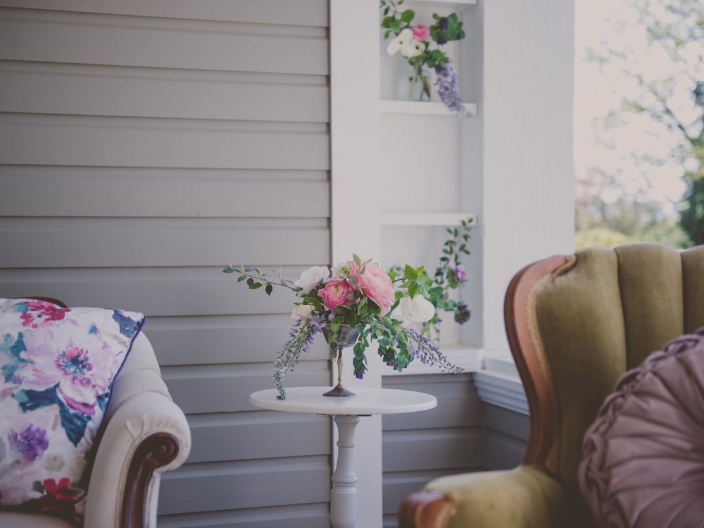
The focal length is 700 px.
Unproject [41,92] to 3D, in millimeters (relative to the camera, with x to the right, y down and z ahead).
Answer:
(-907, -502, 2043)

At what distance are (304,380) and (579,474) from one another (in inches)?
47.6

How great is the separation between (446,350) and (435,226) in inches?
18.6

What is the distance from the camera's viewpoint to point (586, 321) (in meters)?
1.26

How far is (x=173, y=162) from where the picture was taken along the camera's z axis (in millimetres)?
2124

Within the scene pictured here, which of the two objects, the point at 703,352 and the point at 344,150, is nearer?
the point at 703,352

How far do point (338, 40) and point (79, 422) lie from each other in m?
1.38

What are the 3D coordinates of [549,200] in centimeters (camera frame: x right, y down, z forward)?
(70, -23, 247)

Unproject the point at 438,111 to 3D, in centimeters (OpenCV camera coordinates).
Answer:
(30, -53, 245)

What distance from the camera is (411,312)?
1793 mm

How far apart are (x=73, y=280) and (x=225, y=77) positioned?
30.1 inches

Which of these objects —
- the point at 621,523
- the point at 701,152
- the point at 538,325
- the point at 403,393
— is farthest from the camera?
the point at 701,152

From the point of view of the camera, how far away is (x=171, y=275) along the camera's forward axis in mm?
2134

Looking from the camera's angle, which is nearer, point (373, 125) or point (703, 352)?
point (703, 352)

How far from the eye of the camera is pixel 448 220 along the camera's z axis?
7.99ft

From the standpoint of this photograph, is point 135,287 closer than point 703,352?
No

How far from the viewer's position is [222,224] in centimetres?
216

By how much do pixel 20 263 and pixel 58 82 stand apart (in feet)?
1.77

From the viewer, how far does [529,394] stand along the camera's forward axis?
1.31 m

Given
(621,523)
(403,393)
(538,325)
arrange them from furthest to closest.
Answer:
(403,393) → (538,325) → (621,523)

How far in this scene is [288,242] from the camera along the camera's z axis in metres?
2.19

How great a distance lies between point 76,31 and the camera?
6.74 feet

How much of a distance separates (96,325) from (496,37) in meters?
1.65
